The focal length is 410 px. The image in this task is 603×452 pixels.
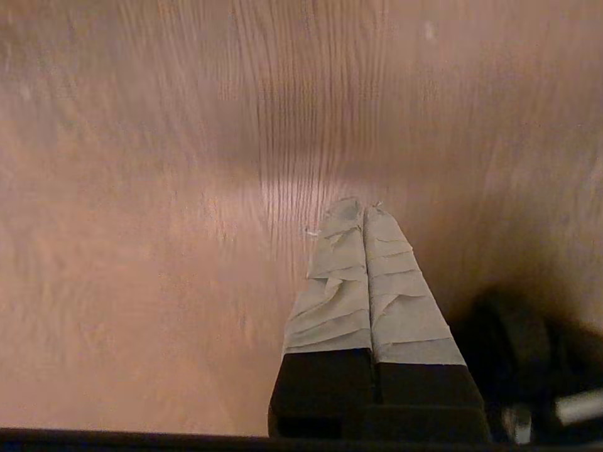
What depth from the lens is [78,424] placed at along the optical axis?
73.6 centimetres

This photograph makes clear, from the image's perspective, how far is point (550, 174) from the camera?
1.469ft

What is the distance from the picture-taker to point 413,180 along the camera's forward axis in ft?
1.701

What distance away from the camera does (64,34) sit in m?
0.351

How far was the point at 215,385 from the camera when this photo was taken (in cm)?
70.1

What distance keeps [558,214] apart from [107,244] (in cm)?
55.4

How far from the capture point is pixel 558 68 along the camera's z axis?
1.401 feet

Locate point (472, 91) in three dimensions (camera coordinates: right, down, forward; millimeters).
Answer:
(193, -152, 452)

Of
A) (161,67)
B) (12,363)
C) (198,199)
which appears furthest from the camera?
(12,363)

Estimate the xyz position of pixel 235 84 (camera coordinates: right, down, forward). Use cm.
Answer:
(-6.4, -14.0, 40.4)

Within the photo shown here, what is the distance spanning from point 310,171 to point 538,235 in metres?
0.303

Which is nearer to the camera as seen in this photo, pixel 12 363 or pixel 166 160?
pixel 166 160

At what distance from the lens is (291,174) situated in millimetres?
482

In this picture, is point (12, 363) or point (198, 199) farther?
point (12, 363)

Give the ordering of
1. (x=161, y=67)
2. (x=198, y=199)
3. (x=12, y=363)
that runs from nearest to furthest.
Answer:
(x=161, y=67)
(x=198, y=199)
(x=12, y=363)

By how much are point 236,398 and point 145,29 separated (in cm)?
59.4

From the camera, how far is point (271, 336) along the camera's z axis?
645 mm

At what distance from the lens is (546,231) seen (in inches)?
19.63

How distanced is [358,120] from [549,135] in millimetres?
208

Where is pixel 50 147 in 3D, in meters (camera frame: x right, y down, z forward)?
(-0.249, -0.078, 0.411)

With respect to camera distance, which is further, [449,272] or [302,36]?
[449,272]

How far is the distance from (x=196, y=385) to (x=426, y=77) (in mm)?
606

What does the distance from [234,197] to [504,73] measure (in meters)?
0.338
